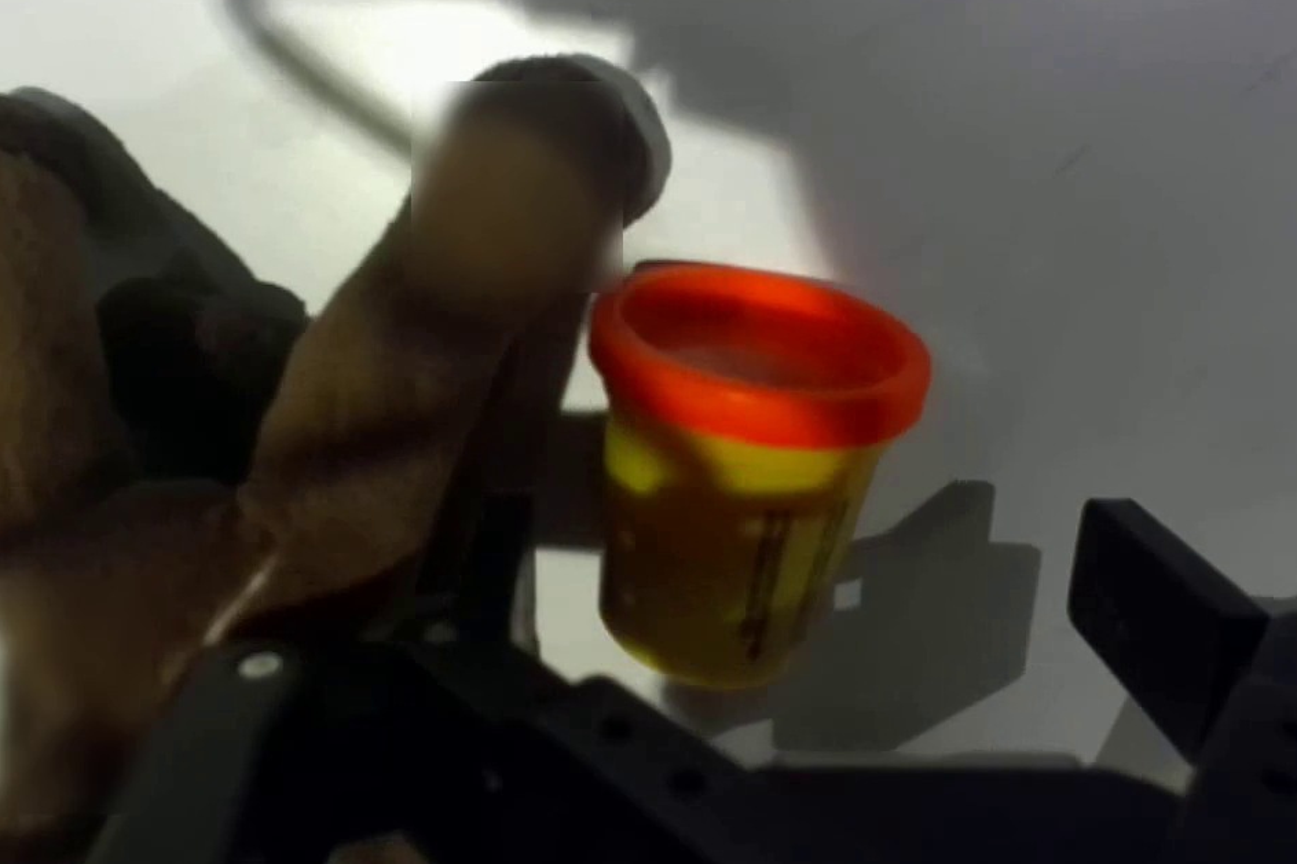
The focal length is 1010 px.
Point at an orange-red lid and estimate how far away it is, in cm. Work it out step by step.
Pixel: (761, 409)
Edge pixels: (590, 331), (928, 383)
Size in the image = √((928 - 590)² + (383 - 331)²) = 342 px
Real size ≈ 5.0 cm
Depth = focal length × real size / size in the image = 1010 × 5.0 / 342 = 14.8 cm
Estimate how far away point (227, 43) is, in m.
0.173
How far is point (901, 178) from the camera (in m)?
0.174
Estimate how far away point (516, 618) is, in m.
0.130
